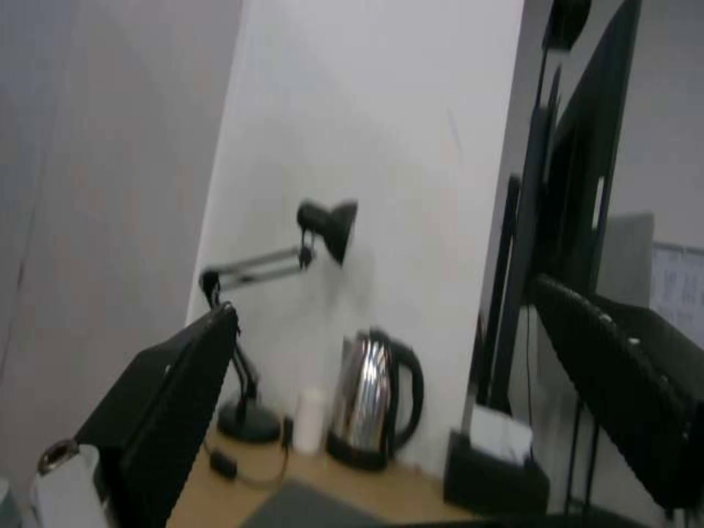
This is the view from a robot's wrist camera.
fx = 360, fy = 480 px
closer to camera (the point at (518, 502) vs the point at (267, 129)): the point at (518, 502)
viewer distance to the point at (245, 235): 108.4 cm
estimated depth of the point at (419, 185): 94.2 cm
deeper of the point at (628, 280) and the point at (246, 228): the point at (628, 280)
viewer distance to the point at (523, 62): 318.7 cm
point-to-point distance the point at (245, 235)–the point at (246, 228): 1.7 cm
